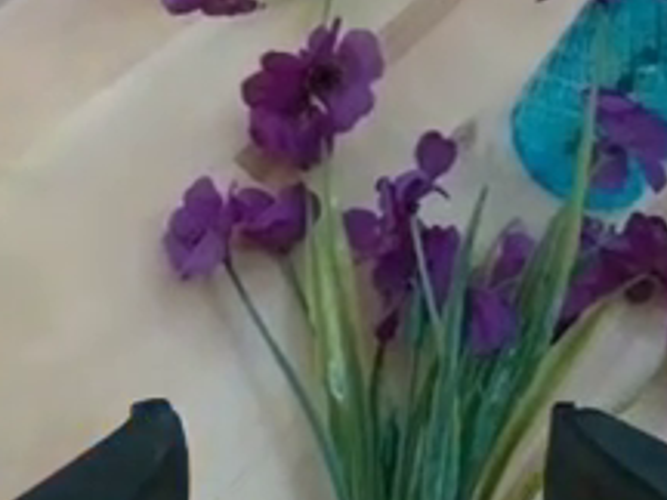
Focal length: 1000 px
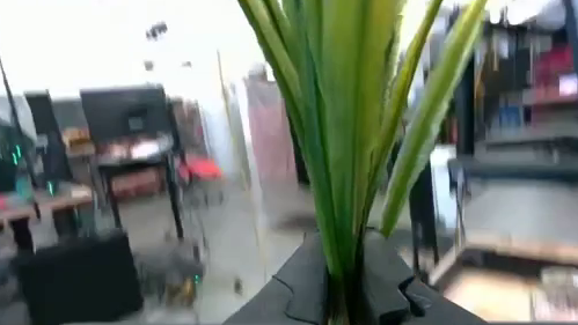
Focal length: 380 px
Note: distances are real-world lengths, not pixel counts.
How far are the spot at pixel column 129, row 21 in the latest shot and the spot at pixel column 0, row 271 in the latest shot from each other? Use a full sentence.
The 3D distance between the spot at pixel column 129, row 21 in the latest shot and the spot at pixel column 0, row 271 in the latest shot comes to 2.45 m.

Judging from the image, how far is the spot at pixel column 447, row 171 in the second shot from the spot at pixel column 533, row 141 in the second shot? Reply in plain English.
Straight-line distance, the spot at pixel column 447, row 171 in the second shot to the spot at pixel column 533, row 141 in the second shot: 0.24 m.

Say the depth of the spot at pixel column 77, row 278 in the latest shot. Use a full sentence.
The distance from the camera to the spot at pixel column 77, row 278 in the latest shot is 2.22 m.

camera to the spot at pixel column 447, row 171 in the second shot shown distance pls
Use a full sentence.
The spot at pixel column 447, row 171 in the second shot shown lies at roughly 1.06 m from the camera.

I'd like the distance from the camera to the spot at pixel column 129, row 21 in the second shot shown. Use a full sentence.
As far as I can tell, the spot at pixel column 129, row 21 in the second shot shown is 3.71 m from the camera.

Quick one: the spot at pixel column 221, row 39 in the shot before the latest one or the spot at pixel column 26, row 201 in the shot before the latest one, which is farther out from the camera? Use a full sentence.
Between the spot at pixel column 26, row 201 in the shot before the latest one and the spot at pixel column 221, row 39 in the shot before the latest one, the greater distance from the camera belongs to the spot at pixel column 221, row 39 in the shot before the latest one.

